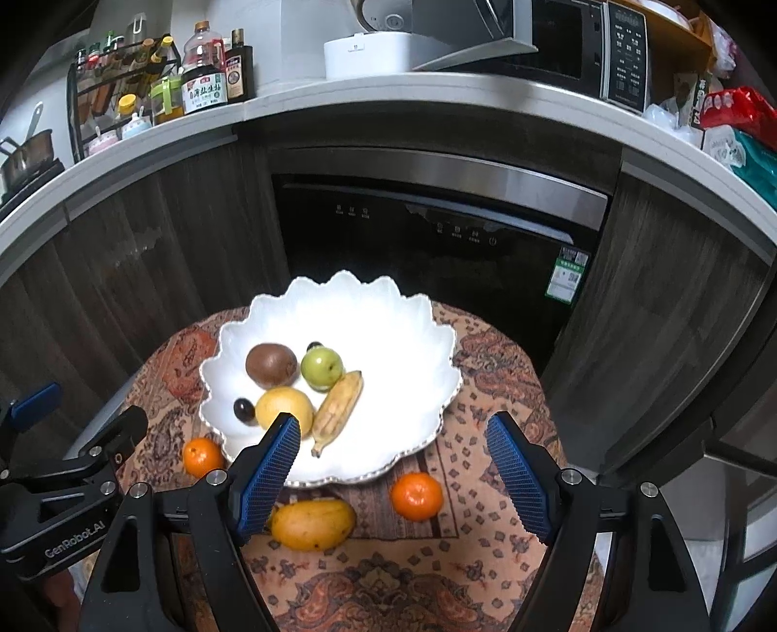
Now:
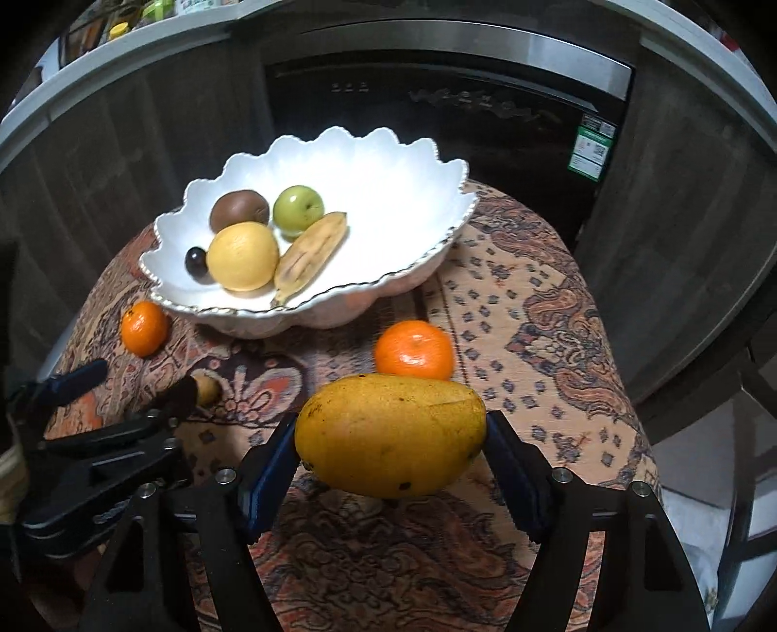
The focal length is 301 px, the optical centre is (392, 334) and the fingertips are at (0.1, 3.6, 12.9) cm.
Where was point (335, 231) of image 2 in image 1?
[354, 392]
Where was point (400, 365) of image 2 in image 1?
[409, 506]
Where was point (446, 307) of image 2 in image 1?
[438, 451]
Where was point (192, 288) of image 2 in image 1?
[242, 432]
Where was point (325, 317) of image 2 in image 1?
[356, 479]
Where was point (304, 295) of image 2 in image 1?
[334, 444]
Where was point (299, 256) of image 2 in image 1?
[330, 417]
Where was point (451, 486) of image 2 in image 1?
[441, 571]
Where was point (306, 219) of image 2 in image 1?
[330, 379]
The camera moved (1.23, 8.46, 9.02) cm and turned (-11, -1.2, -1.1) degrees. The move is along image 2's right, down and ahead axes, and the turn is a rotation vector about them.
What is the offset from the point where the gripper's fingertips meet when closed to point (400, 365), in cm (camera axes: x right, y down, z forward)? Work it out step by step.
In image 1: (409, 506)
Lens distortion: too large to triangulate
Estimated depth ≈ 16.2 cm
Right of the camera = (x − centre x) × depth ÷ focal length = (400 − 392) × 16.2 ÷ 301 = 0.4 cm
Down from the camera = (y − centre y) × depth ÷ focal length = (365 − 334) × 16.2 ÷ 301 = 1.7 cm
Offset = (right, down, depth) − fingertips = (0.4, 1.7, 16.2) − (0.1, 3.6, 12.9) = (0.3, -1.9, 3.3) cm
Between the fingers? no
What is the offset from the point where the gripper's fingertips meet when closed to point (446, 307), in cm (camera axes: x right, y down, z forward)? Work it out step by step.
In image 1: (438, 451)
Lens distortion: too large to triangulate
Estimated depth ≈ 22.1 cm
Right of the camera = (x − centre x) × depth ÷ focal length = (446 − 392) × 22.1 ÷ 301 = 4.0 cm
Down from the camera = (y − centre y) × depth ÷ focal length = (307 − 334) × 22.1 ÷ 301 = -2.0 cm
Offset = (right, down, depth) − fingertips = (4.0, -2.0, 22.1) − (0.1, 3.6, 12.9) = (3.9, -5.6, 9.2) cm
Between the fingers? no
